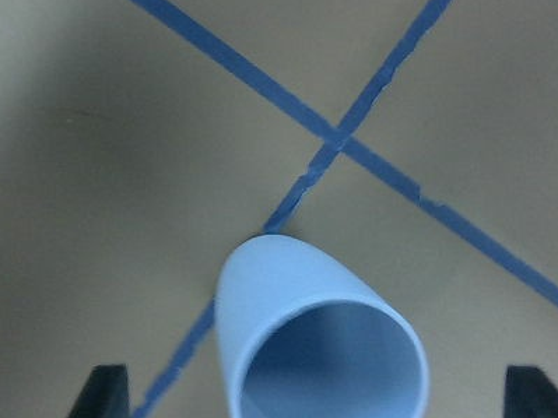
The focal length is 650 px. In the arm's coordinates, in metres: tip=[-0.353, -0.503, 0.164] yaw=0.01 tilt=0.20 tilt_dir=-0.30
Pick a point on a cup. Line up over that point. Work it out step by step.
Cup: at (323, 366)
Going straight down, the gripper lands at: (221, 207)
Gap right in the picture ~ 0.042 m
Gap up in the picture ~ -0.071 m
Picture right, in the arm's axes = (cos(yaw), sin(yaw)) = (cos(0.01), sin(0.01)) = (1.000, 0.010)
Picture up, in the arm's axes = (-sin(yaw), cos(yaw)) = (-0.010, 1.000)
Move = gap right * picture right + gap up * picture up = 0.042 * (1.000, 0.010) + (-0.071) * (-0.010, 1.000) = (0.043, -0.071) m
New position = tip + move = (-0.353, -0.503) + (0.043, -0.071) = (-0.310, -0.574) m
Distance to move = sqrt(0.043**2 + (-0.071)**2) = 0.083 m
Already lined up (within 0.02 m)? 0.083 >= 0.02, so no
